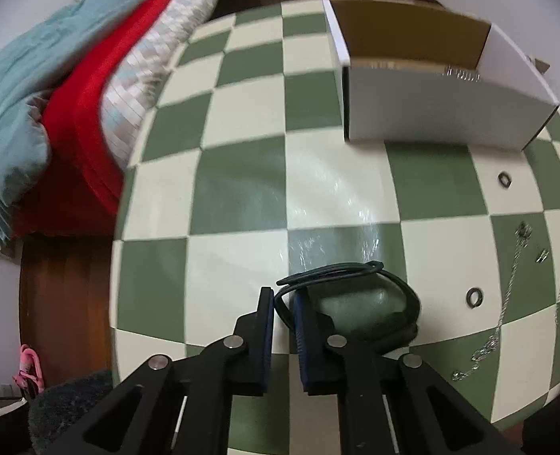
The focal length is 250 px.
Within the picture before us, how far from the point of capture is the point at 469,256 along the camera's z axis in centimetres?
12.7

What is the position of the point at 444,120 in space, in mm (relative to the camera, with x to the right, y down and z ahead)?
(113, -75, 130)

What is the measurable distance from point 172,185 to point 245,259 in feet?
0.31

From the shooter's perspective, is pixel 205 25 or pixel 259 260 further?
pixel 205 25

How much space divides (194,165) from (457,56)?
293 millimetres

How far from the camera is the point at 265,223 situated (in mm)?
165

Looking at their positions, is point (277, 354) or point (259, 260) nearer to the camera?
point (277, 354)

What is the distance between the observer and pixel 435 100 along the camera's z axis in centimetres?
11.5

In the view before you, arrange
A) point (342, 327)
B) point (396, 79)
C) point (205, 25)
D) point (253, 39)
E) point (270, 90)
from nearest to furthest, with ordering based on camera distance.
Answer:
point (396, 79) → point (342, 327) → point (270, 90) → point (253, 39) → point (205, 25)

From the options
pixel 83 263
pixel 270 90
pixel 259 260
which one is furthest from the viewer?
pixel 83 263

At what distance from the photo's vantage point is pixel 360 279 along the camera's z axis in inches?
5.54

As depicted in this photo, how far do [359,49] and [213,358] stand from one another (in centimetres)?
26.9

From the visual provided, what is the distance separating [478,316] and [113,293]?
0.939 ft

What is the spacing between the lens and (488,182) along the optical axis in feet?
0.45

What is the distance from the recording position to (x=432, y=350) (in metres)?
0.12

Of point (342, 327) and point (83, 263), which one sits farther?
point (83, 263)

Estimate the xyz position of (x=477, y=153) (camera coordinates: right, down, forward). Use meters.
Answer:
(0.160, -0.061, 0.144)

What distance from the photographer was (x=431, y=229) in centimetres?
13.9

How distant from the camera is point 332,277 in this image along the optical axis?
12.8cm

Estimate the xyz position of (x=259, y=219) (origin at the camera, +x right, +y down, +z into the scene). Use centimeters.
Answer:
(-1.4, -0.5, 16.7)

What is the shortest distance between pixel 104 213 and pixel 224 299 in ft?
1.35

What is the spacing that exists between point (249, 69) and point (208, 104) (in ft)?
0.20

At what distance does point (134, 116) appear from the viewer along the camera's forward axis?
0.27 meters
